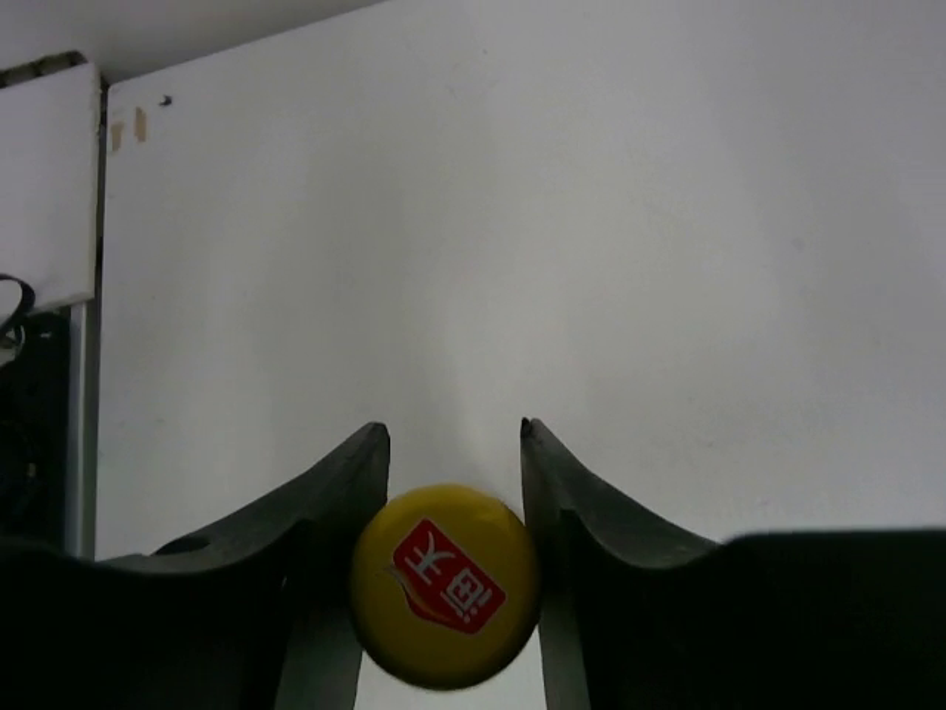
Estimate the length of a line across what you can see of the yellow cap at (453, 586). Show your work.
Real size ≈ 2.9 cm
Edge pixels: (351, 586), (537, 586)
Apparent size = 537 − 351 = 186 px
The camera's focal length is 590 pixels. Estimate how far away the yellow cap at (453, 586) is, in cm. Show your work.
Depth = focal length × real size / apparent size = 590 × 2.9 / 186 = 9.2 cm
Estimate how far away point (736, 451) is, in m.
0.273
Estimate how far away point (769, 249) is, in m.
0.301
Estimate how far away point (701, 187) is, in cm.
31.8
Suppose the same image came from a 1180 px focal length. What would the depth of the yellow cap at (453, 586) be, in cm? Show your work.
Depth = focal length × real size / apparent size = 1180 × 2.9 / 186 = 18.4 cm
